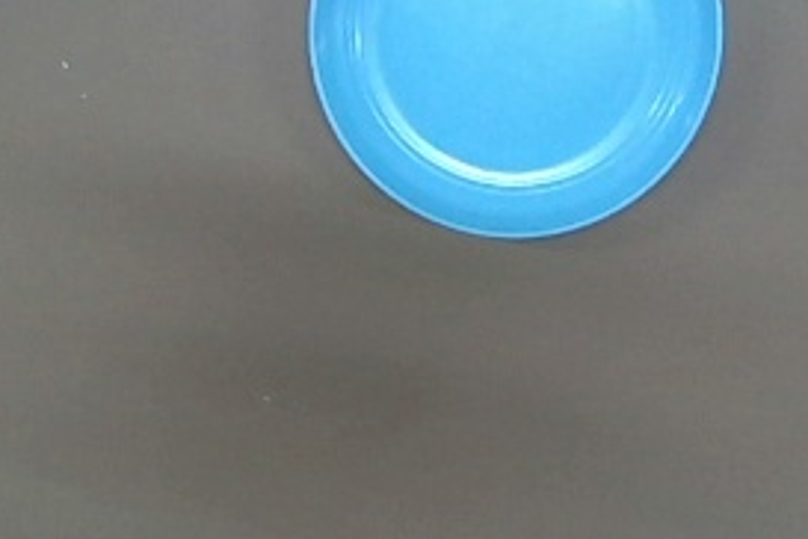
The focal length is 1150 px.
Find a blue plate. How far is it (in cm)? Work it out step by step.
Location: (516, 31)
Edges: (306, 31), (723, 31)
Size in pixels = 723 − 306 = 417 px
True size ≈ 20.0 cm
Depth = focal length × true size / size in pixels = 1150 × 20.0 / 417 = 55.2 cm
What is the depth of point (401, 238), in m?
0.594
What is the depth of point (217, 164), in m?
0.593
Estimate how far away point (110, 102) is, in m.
0.590
